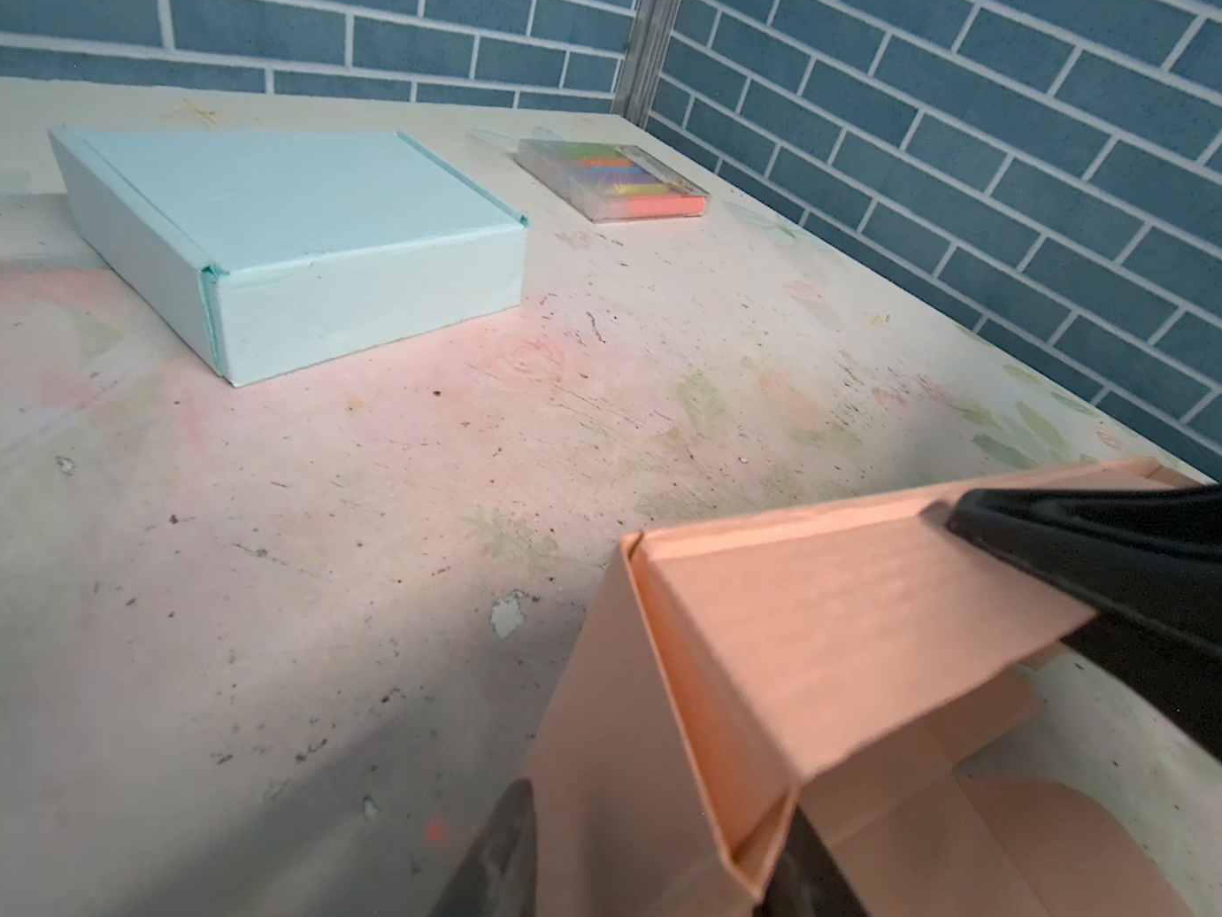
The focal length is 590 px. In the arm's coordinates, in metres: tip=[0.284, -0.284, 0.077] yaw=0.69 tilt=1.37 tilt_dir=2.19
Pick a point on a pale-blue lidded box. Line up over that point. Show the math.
Pale-blue lidded box: pixel (291, 227)
Spot straight below the gripper: (633, 803)
Gap right in the picture ≈ -0.131 m
Gap up in the picture ≈ 0.193 m
Picture right, in the arm's axes = (cos(yaw), sin(yaw)) = (cos(0.69), sin(0.69)) = (0.771, 0.637)
Picture up, in the arm's axes = (-sin(yaw), cos(yaw)) = (-0.637, 0.771)
Move = gap right × picture right + gap up × picture up = -0.131 × (0.771, 0.637) + 0.193 × (-0.637, 0.771) = (-0.224, 0.065) m
New position = tip + move = (0.284, -0.284) + (-0.224, 0.065) = (0.060, -0.219) m
Distance to move = √((-0.224)² + 0.065²) = 0.233 m
Already lined up (within 0.02 m)? 0.233 ≥ 0.02, so no
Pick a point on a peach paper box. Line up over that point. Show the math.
Peach paper box: pixel (824, 641)
Spot straight below the gripper: (633, 803)
Gap right in the picture ≈ 0.017 m
Gap up in the picture ≈ 0.008 m
Picture right, in the arm's axes = (cos(yaw), sin(yaw)) = (cos(0.69), sin(0.69)) = (0.771, 0.637)
Picture up, in the arm's axes = (-sin(yaw), cos(yaw)) = (-0.637, 0.771)
Move = gap right × picture right + gap up × picture up = 0.017 × (0.771, 0.637) + 0.008 × (-0.637, 0.771) = (0.008, 0.017) m
New position = tip + move = (0.284, -0.284) + (0.008, 0.017) = (0.292, -0.267) m
Distance to move = √(0.008² + 0.017²) = 0.019 m
Already lined up (within 0.02 m)? 0.019 < 0.02, so yes
